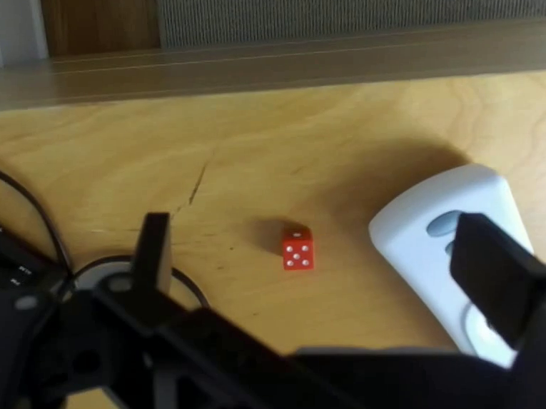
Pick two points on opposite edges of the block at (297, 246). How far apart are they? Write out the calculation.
Physical span ≈ 2.2 cm
Opposite edges: (297, 225), (297, 270)
Span in pixels = 270 − 225 = 45 px
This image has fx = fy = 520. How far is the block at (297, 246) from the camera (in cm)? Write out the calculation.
Depth = focal length × physical span ÷ span in pixels = 520 × 2.2 ÷ 45 = 25.4 cm
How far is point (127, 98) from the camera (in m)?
0.256
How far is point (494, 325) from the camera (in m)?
0.136
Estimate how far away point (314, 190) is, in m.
0.256
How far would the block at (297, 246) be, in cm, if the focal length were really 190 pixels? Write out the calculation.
Depth = focal length × physical span ÷ span in pixels = 190 × 2.2 ÷ 45 = 9.3 cm
